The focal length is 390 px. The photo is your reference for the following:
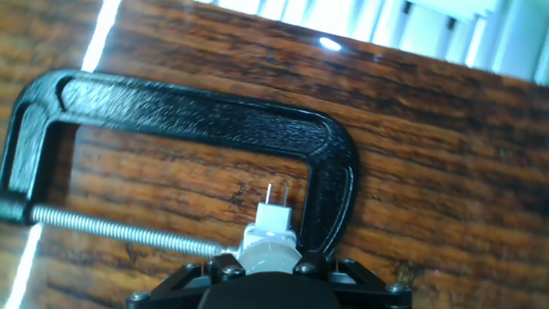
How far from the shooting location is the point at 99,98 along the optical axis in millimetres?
327

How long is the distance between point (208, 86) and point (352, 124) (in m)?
0.128

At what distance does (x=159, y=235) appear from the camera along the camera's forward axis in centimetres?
31.5

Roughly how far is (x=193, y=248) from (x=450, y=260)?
8.36 inches

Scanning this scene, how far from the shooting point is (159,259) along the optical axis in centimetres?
33.4

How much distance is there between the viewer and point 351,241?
328 mm

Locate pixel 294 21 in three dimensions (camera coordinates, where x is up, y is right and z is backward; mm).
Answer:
(112, 15, -335)

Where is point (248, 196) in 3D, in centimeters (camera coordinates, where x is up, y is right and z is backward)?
(-4.0, -2.5, -33.3)

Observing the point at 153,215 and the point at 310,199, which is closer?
the point at 310,199

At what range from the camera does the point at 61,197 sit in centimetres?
33.9

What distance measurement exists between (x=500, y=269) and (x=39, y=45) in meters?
0.439

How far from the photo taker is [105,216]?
0.337 meters

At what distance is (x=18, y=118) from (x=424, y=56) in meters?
0.346

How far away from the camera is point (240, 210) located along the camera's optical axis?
33.3 cm

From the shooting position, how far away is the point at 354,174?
314 millimetres

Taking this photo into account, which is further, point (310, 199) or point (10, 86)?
point (10, 86)

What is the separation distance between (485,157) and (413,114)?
69mm

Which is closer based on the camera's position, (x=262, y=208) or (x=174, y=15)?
(x=262, y=208)

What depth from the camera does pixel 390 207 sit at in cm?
32.7

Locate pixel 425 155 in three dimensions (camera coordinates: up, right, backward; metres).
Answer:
(-0.004, 0.125, -0.327)

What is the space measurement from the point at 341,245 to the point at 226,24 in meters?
0.214
